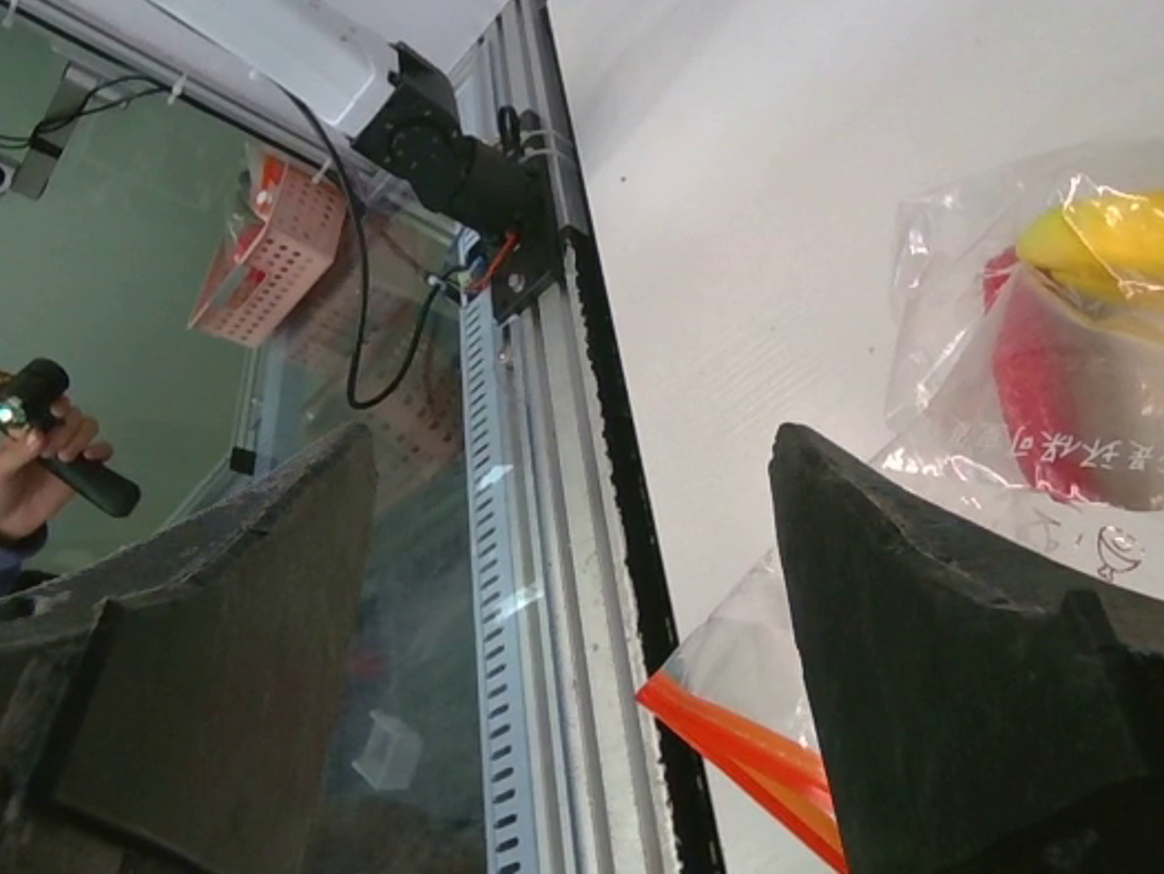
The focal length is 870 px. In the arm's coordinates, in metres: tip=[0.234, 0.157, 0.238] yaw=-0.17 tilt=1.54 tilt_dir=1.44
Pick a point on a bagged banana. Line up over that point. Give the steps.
Bagged banana: at (1089, 370)
Where the gripper would land: (1110, 667)
Error right in the picture ~ 0.048 m (as if seen from straight overhead; perspective puts the point's pixel left of the landing spot)
Error up in the picture ~ 0.050 m
Picture right, in the arm's axes = (cos(yaw), sin(yaw)) = (cos(-0.17), sin(-0.17)) = (0.986, -0.169)
Picture up, in the arm's axes = (-sin(yaw), cos(yaw)) = (0.169, 0.986)
Move = error right * picture right + error up * picture up = 0.048 * (0.986, -0.169) + 0.050 * (0.169, 0.986) = (0.056, 0.041) m
Goal = tip + move = (0.234, 0.157) + (0.056, 0.041) = (0.290, 0.198) m
Length of the move = sqrt(0.056**2 + 0.041**2) = 0.069 m
Lined up before the move (within 0.02 m)? 0.069 >= 0.02, so no
